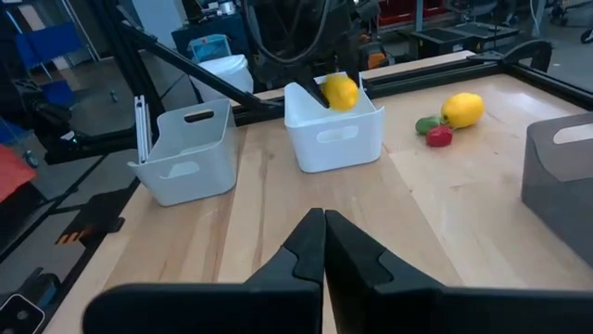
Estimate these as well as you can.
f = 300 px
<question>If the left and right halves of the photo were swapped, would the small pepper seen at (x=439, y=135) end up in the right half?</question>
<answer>no</answer>
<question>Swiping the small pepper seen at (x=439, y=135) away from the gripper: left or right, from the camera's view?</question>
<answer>right</answer>
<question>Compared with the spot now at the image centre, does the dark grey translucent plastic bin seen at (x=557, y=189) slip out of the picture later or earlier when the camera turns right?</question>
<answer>later</answer>
